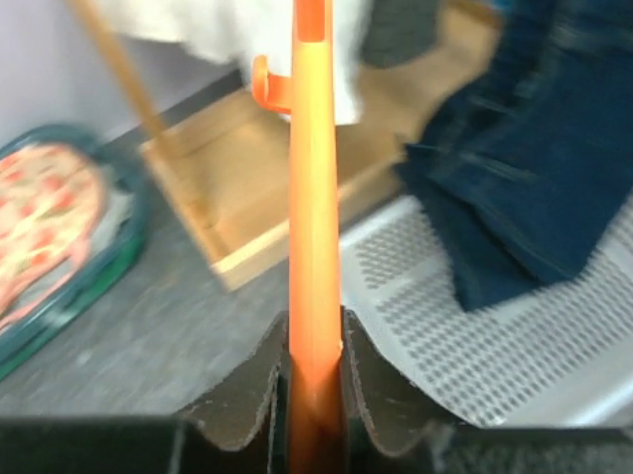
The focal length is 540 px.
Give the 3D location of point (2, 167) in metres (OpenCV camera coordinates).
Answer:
(-0.387, -0.085, 0.664)

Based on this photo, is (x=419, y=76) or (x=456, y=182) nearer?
(x=456, y=182)

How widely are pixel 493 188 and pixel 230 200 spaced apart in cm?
35.3

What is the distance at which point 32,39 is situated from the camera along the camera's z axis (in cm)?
65.8

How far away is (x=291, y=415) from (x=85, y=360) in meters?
0.606

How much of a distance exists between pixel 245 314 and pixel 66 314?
210 millimetres

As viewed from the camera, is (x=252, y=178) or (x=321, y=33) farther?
(x=252, y=178)

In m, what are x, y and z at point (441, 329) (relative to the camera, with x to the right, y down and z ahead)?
(0.138, 0.102, 0.587)

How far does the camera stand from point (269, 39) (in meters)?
0.439

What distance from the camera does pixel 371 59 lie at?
0.462 meters

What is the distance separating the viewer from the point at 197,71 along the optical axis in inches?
32.41

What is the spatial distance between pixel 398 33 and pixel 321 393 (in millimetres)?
406

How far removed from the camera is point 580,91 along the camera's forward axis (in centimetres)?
37.3

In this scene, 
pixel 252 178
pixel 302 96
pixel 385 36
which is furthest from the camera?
pixel 252 178

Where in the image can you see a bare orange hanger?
(314, 169)

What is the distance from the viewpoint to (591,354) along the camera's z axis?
555 millimetres

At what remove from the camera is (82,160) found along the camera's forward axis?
0.681 meters

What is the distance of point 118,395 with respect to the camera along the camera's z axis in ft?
1.986
